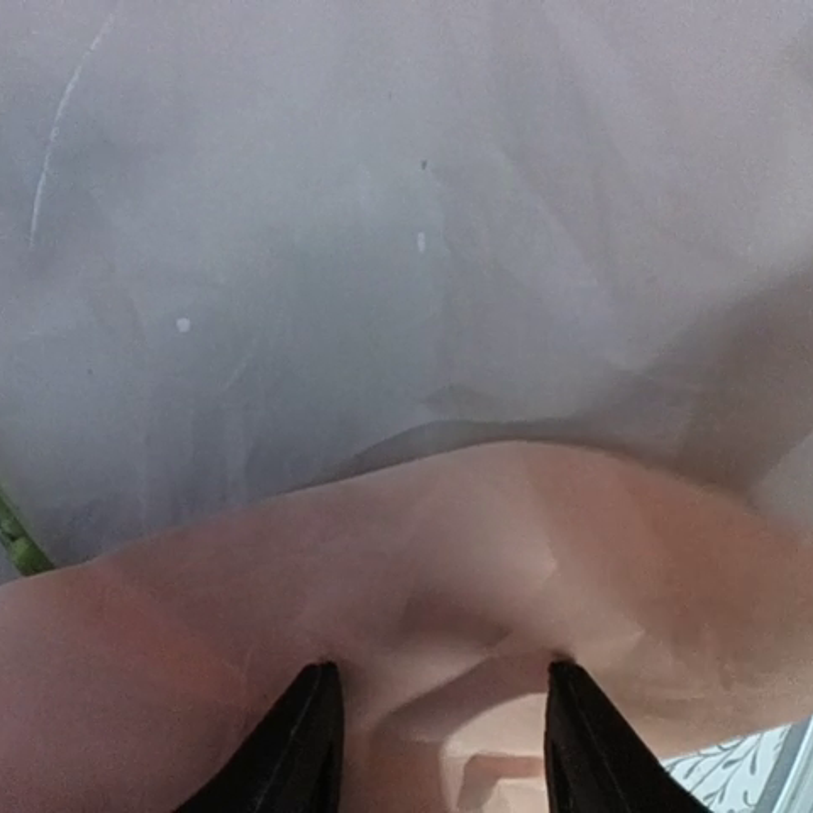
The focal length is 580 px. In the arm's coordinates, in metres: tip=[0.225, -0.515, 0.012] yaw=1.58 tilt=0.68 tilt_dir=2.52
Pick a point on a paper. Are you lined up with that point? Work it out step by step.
Paper: pixel (463, 593)
Going straight down, the gripper lands at: (441, 690)
Offset right in the image ~ 0.004 m
Offset up in the image ~ 0.019 m
Image right, in the arm's axes = (cos(yaw), sin(yaw)) = (cos(1.58), sin(1.58)) = (-0.009, 1.000)
Image up, in the arm's axes = (-sin(yaw), cos(yaw)) = (-1.000, -0.009)
Move = offset right * image right + offset up * image up = 0.004 * (-0.009, 1.000) + 0.019 * (-1.000, -0.009) = (-0.019, 0.004) m
Target = tip + move = (0.225, -0.515) + (-0.019, 0.004) = (0.206, -0.511) m
Distance to move = sqrt((-0.019)**2 + 0.004**2) = 0.019 m
Lined up (within 0.02 m)? 0.019 < 0.02, so yes
